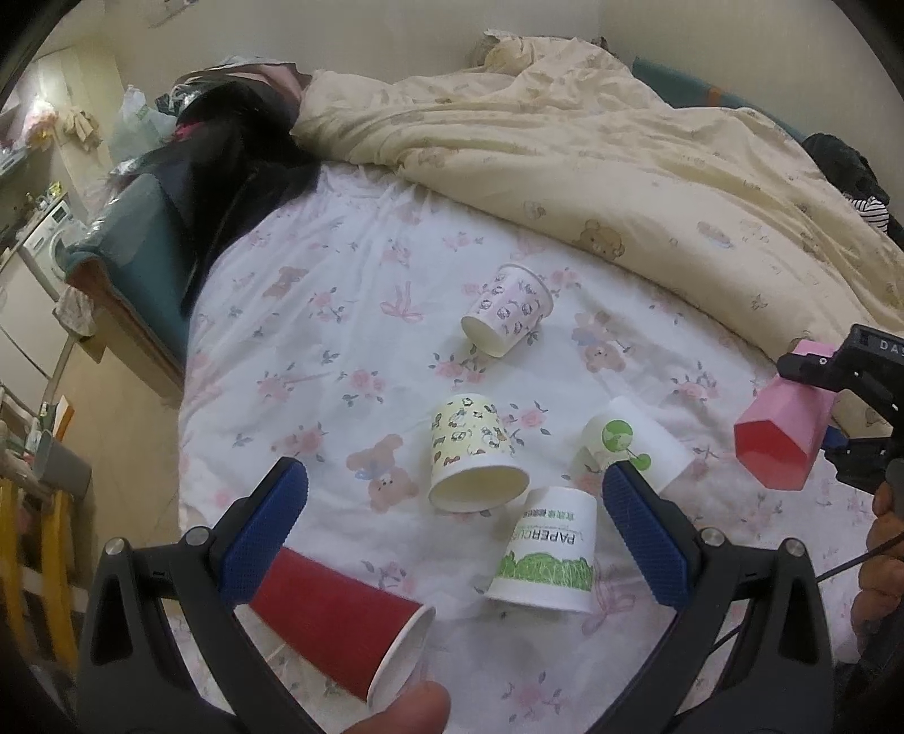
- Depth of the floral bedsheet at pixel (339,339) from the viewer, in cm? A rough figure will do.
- Estimated at 35cm.
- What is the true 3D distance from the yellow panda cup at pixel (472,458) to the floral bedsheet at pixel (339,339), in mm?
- I get 208mm.
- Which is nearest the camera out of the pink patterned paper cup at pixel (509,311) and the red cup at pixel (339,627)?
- That would be the red cup.
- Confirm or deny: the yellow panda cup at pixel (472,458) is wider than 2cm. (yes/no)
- yes
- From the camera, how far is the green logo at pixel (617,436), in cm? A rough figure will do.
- Depth: 23cm.
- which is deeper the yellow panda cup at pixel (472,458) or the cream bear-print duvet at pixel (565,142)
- The farther one is the cream bear-print duvet.
